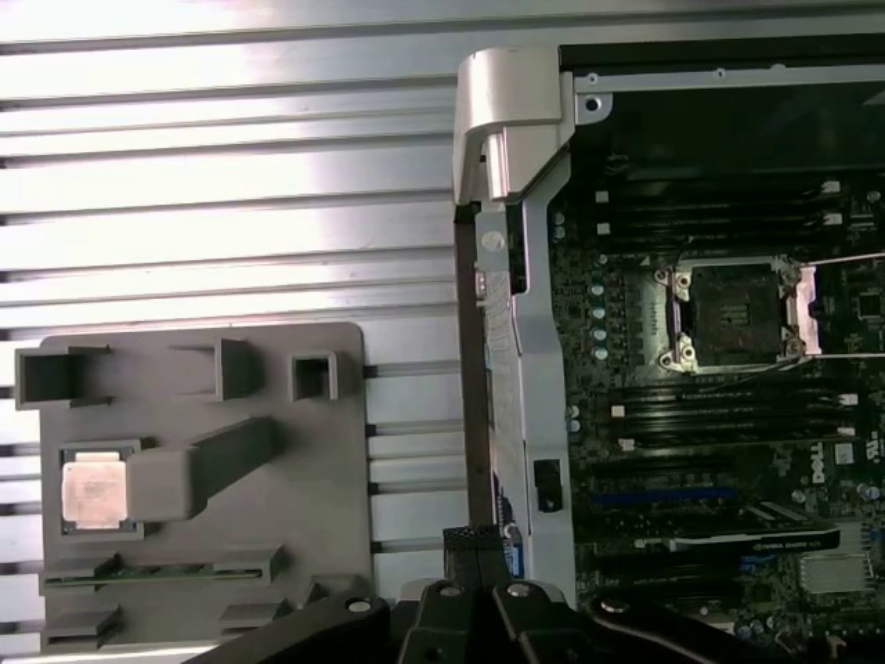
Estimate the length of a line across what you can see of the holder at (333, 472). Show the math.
Actual size ~ 22.0 cm
Opposite edges: (42, 494), (368, 479)
Apparent size = sqrt((368 - 42)**2 + (494 - 479)**2) = 326 px
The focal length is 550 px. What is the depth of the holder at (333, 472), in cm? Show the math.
Distance from the camera = focal length * actual size / apparent size = 550 * 22.0 / 326 = 37.1 cm
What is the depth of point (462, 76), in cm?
22.1
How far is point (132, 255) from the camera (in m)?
0.378
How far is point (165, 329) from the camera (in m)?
0.371
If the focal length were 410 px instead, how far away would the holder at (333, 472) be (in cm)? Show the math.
Distance from the camera = focal length * actual size / apparent size = 410 * 22.0 / 326 = 27.7 cm
